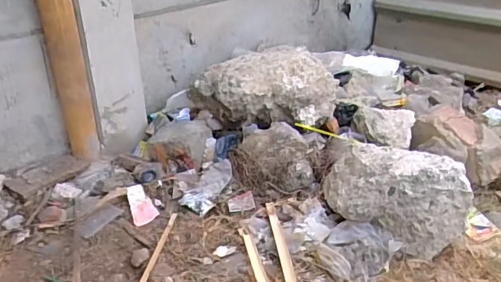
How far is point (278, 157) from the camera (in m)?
1.341
